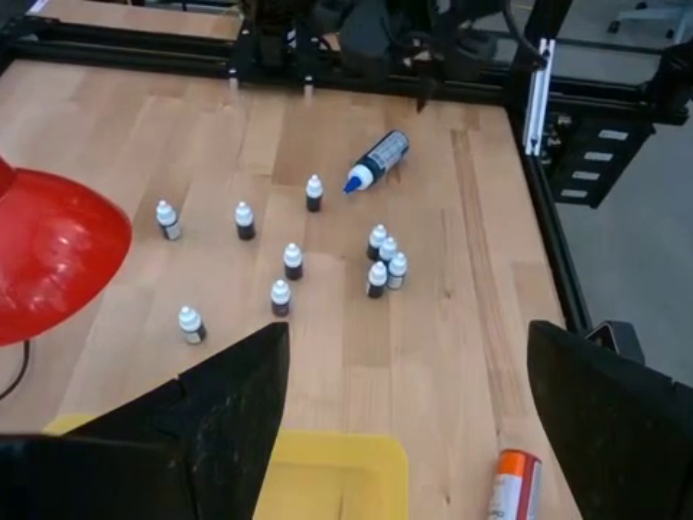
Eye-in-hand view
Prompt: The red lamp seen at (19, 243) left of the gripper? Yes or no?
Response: Yes

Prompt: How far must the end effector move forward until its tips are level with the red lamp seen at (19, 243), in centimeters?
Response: Something like 14 centimeters.

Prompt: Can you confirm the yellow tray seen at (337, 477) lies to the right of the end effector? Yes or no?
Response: No

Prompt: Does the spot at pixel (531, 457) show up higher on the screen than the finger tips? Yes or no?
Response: No.

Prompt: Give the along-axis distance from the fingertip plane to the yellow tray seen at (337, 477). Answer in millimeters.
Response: Close to 201 millimeters.

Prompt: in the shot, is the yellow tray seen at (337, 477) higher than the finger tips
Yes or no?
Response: No.

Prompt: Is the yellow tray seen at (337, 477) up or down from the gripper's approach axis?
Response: It's down in the gripper's frame.

